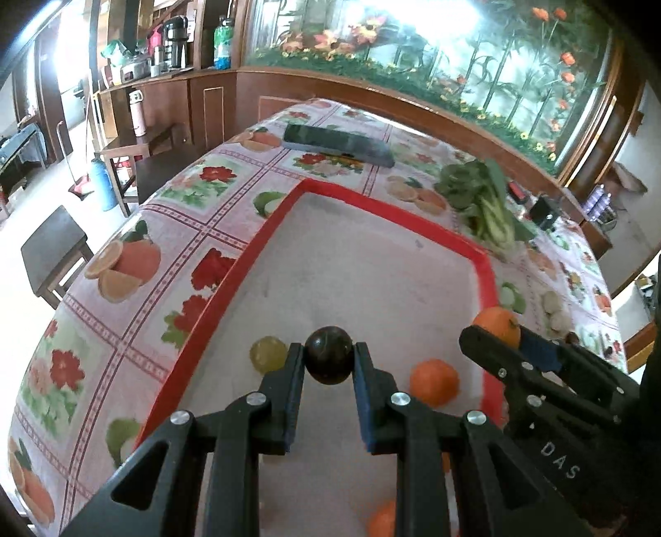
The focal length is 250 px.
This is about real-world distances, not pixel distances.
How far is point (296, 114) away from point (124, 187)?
4.196ft

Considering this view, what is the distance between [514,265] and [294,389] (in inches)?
12.78

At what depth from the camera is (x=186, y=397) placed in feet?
0.405

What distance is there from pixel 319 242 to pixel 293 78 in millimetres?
1118

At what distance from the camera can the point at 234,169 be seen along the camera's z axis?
0.841 feet

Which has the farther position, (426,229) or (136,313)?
(426,229)

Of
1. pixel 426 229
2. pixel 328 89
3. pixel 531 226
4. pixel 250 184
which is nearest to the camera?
pixel 426 229

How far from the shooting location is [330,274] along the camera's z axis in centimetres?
19.9

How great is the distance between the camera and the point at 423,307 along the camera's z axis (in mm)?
200

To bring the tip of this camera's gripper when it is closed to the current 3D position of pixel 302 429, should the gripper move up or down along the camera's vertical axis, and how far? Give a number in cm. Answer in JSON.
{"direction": "down", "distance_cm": 5.1}

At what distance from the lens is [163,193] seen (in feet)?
0.703

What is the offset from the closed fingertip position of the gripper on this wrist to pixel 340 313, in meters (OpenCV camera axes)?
(0.010, -0.014, 0.052)

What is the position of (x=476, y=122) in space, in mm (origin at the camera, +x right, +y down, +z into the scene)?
(700, -764, 858)

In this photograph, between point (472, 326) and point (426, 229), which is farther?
point (426, 229)

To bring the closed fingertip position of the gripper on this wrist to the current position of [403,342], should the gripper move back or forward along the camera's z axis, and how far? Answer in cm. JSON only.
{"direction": "forward", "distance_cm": 4.8}

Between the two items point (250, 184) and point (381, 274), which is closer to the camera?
point (381, 274)

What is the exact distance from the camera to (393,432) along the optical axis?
0.067 meters

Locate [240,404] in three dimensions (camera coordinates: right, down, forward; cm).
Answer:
(-2.8, 3.9, 7.3)

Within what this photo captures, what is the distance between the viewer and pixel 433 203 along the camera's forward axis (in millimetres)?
303

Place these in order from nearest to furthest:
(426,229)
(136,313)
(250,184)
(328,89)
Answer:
(136,313), (426,229), (250,184), (328,89)

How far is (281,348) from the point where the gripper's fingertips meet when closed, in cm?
3.0

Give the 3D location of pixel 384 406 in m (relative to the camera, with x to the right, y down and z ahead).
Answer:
(0.019, 0.040, 0.076)

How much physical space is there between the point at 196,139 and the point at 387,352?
1.432 meters

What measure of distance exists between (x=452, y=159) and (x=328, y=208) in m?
0.347

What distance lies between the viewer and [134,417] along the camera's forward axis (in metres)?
0.110

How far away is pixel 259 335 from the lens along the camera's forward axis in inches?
6.30

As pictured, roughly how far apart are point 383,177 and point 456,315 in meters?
0.207
